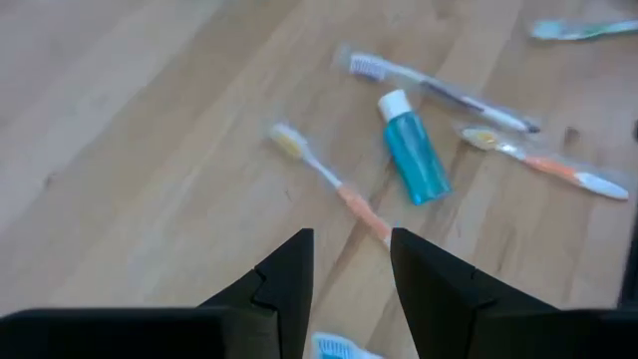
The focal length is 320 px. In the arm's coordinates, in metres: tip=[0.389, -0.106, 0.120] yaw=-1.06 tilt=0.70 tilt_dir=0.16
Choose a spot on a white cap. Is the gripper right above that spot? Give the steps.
White cap: at (395, 106)
Spot straight below the gripper: (287, 262)
Offset right in the picture ≈ 0.079 m
Offset up in the picture ≈ 0.121 m
Picture right, in the arm's axes = (cos(yaw), sin(yaw)) = (cos(-1.06), sin(-1.06)) = (0.489, -0.872)
Picture up, in the arm's axes = (-sin(yaw), cos(yaw)) = (0.872, 0.489)
Move = offset right × picture right + offset up × picture up = 0.079 × (0.489, -0.872) + 0.121 × (0.872, 0.489) = (0.144, -0.010) m
Target = tip + move = (0.389, -0.106) + (0.144, -0.010) = (0.533, -0.116) m
Length of the move = √(0.144² + (-0.010)²) = 0.144 m
Lined up (within 0.02 m)? 0.144 ≥ 0.02, so no
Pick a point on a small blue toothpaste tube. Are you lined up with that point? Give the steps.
Small blue toothpaste tube: at (417, 161)
Spot straight below the gripper: (287, 262)
Offset right in the picture ≈ 0.094 m
Offset up in the picture ≈ 0.076 m
Picture right, in the arm's axes = (cos(yaw), sin(yaw)) = (cos(-1.06), sin(-1.06)) = (0.489, -0.872)
Picture up, in the arm's axes = (-sin(yaw), cos(yaw)) = (0.872, 0.489)
Move = offset right × picture right + offset up × picture up = 0.094 × (0.489, -0.872) + 0.076 × (0.872, 0.489) = (0.112, -0.045) m
Target = tip + move = (0.389, -0.106) + (0.112, -0.045) = (0.501, -0.151) m
Length of the move = √(0.112² + (-0.045)²) = 0.121 m
Lined up (within 0.02 m)? 0.121 ≥ 0.02, so no
